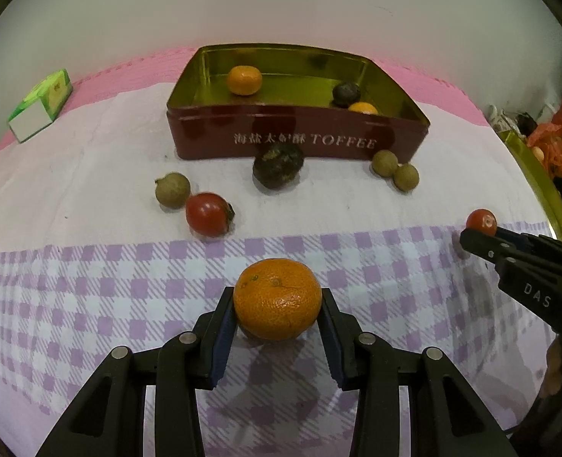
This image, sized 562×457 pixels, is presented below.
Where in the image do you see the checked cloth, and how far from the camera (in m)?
(85,302), 0.114 m

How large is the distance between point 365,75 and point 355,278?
294 millimetres

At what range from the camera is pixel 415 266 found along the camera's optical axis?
15.5 cm

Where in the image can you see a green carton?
(43, 104)

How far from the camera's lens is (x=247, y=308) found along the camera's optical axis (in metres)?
0.097

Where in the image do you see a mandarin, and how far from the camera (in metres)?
(277, 298), 0.095 metres

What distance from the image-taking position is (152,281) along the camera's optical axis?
0.428 feet

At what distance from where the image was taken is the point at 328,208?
17.2 centimetres

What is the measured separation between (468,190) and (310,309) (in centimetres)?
25.6

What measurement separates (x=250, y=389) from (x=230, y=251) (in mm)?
85

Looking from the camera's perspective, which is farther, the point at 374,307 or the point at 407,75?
the point at 407,75

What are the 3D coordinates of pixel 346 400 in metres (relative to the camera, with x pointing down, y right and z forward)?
(0.101, 0.040, 0.107)

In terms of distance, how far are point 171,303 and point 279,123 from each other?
14.5 centimetres

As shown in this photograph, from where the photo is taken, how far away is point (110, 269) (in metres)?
0.129

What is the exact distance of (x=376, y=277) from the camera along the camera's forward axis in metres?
0.149

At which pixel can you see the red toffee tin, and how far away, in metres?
[298, 138], 0.178 metres

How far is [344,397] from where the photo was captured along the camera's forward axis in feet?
0.356

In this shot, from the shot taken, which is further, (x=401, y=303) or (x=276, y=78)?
(x=276, y=78)

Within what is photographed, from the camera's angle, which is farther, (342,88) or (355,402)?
(342,88)

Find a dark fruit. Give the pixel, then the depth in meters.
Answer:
[278, 165], 0.155 meters

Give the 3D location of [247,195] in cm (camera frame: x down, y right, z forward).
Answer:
(-2.4, -2.5, 17.0)

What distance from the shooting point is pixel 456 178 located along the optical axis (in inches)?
8.62
